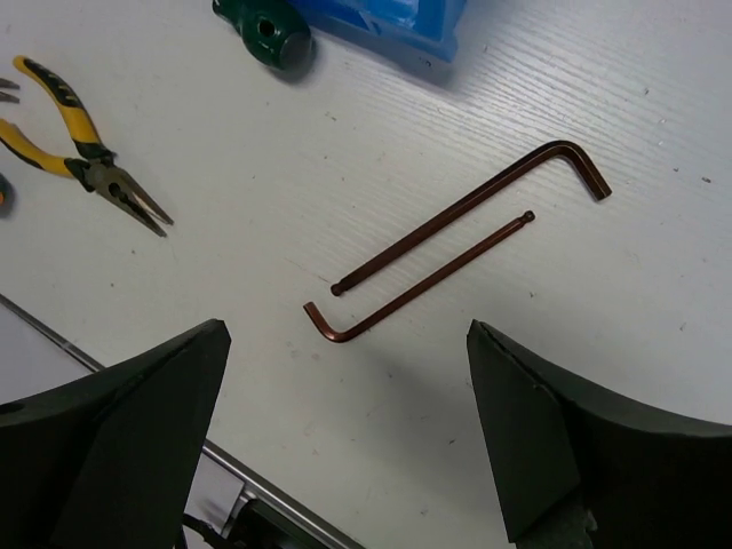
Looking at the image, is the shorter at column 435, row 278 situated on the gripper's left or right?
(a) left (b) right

b

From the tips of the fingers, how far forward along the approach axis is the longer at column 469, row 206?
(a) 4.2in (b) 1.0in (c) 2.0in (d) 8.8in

a

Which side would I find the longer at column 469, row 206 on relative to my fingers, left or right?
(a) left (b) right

b

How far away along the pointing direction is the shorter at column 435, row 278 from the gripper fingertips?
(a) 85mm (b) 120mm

a

